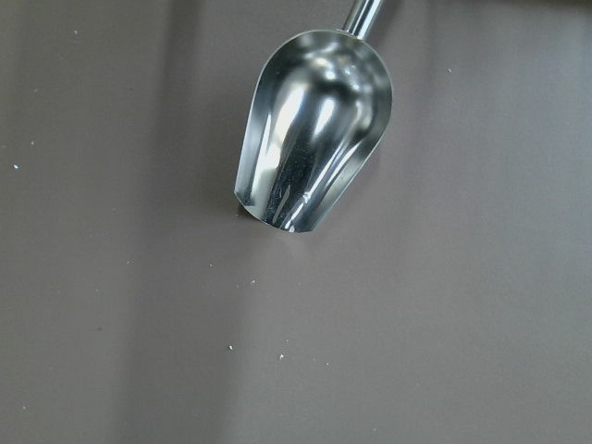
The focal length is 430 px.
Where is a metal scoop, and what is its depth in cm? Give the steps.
Position in the image: (319, 115)
Endpoints: (285, 229), (347, 19)
Span in pixels = sqrt((347 - 285)**2 + (229 - 19)**2) = 219 px
Actual span ~ 15.4 cm
Distance = focal length * actual span / span in pixels = 430 * 15.4 / 219 = 30.2 cm
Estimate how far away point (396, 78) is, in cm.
33.4
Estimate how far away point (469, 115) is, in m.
0.333
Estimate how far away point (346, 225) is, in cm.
33.6
